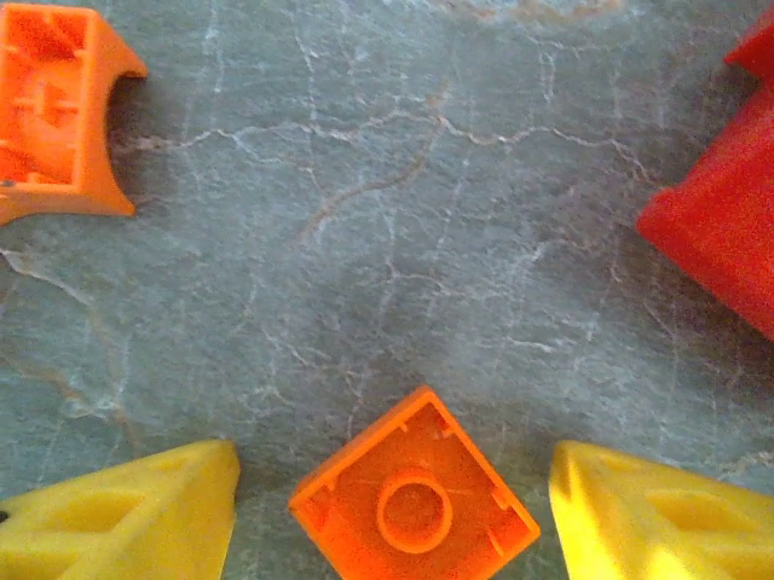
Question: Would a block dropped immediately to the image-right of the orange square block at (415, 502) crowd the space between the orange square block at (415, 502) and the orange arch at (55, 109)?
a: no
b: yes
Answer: a

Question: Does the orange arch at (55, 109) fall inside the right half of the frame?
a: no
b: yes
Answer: a

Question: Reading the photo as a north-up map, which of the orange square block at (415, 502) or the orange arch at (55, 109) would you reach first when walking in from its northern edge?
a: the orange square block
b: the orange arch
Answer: b

